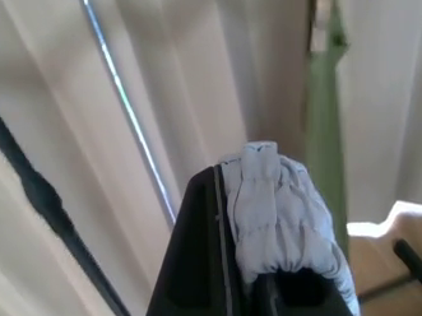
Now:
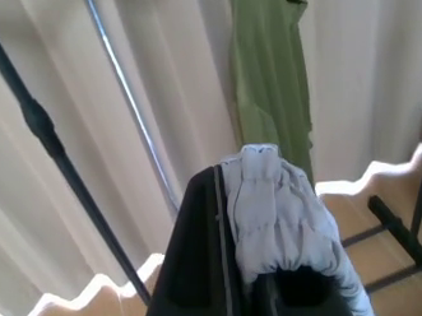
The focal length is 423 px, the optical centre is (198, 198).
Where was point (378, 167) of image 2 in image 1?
[403, 207]
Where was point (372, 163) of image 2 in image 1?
[397, 203]
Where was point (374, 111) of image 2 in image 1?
[404, 152]
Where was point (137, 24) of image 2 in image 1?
[155, 66]
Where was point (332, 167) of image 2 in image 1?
[356, 209]
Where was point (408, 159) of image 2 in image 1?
out of view
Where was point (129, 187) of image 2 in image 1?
[138, 235]
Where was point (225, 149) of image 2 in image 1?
hidden
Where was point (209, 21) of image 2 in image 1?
[236, 61]
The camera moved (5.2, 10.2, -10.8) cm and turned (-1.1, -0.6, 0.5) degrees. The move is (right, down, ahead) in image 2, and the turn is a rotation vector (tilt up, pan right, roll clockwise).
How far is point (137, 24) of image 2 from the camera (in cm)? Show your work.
Same point in image 1: (155, 66)
Lens distortion: small
Without the rotation = (155, 66) rotated by (1.1, 0.6, -0.5) degrees = (158, 58)
Parallax in y = 58 - 24 = 34 px
Pixels from centre = 58 - 198 = -140 px
Depth = (focal length · move down - pixels from centre · move ahead) / parallax = (423 · 10.2 - (-140) · (-10.8)) / 34 = (4314.6 - 1512) / 34 = 2802.6 / 34 = 82.4 cm
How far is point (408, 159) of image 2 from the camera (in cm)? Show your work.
Same point in image 1: out of view, so can't triangulate
Depth ≈ 141.4 cm
